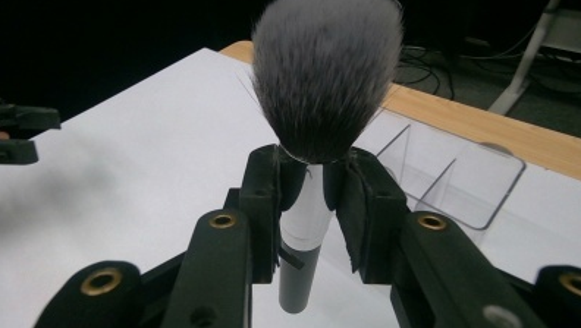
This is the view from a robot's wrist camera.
**Question:** Estimate how far from the lens pixel (x=499, y=223) is. Give it in cm. Just the number.
**Answer:** 29.6

**Question:** How far back from pixel (x=129, y=177) is pixel (x=189, y=27) along the optical axis? Give it in cm. Just the number.
**Answer:** 81.5

**Question:** For this image, determine the depth of pixel (x=219, y=163). Give it in cm. Just the number.
**Answer:** 40.2

**Question:** Estimate the depth separation of pixel (x=165, y=51) relative to pixel (x=3, y=249). Give it in cm. Just the number.
**Answer:** 82.4

**Question:** Please tell me the depth of pixel (x=244, y=60) as seen from the camera. Give it in cm. Just the number.
**Answer:** 63.6

**Question:** what is distance between pixel (x=499, y=223) and pixel (x=219, y=163)
Give it in cm. Just the number.
**Answer:** 30.7

